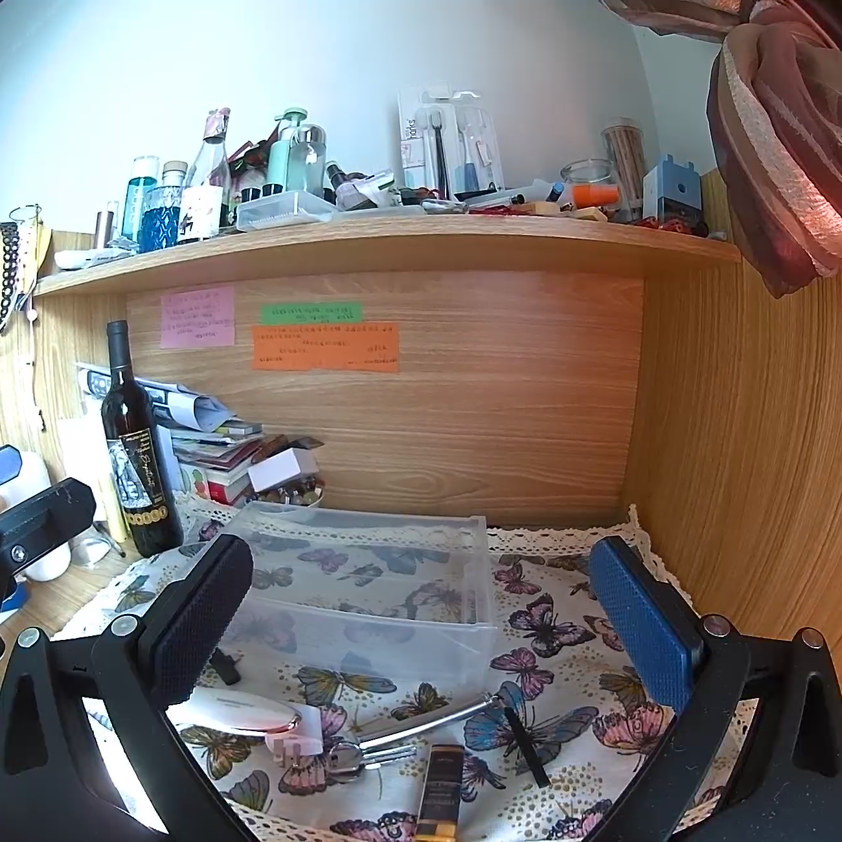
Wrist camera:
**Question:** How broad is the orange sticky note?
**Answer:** ~60 mm

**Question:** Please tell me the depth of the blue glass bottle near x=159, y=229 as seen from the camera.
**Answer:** ~309 mm

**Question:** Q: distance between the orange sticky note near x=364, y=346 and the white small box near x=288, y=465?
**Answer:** ~180 mm

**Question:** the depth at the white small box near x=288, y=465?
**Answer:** ~483 mm

